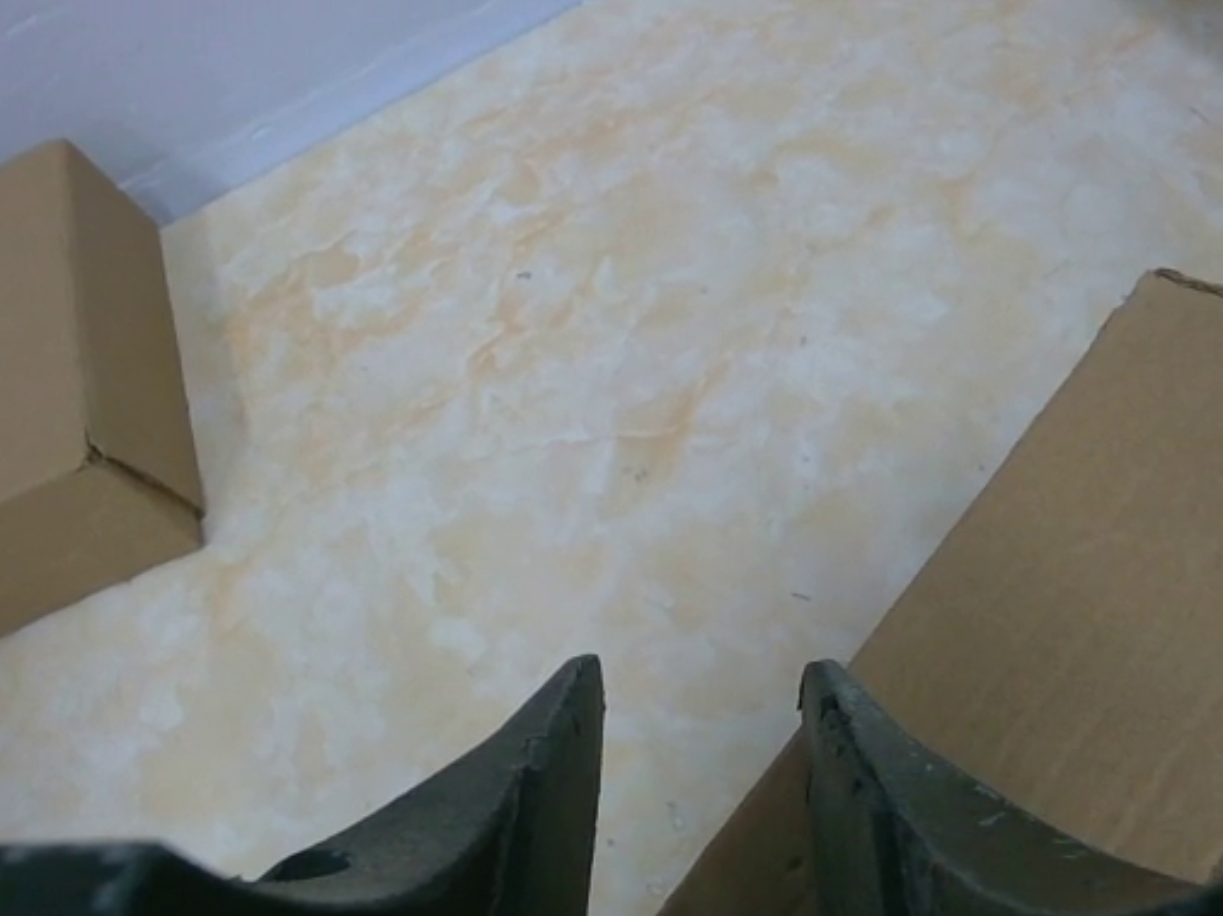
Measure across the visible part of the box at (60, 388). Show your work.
Real span ≈ 21.1 cm
Opposite edges: (60, 144), (60, 607)
Apparent span = 607 - 144 = 463 px
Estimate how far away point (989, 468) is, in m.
0.354
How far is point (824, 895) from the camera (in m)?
0.123
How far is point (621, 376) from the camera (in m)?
0.398
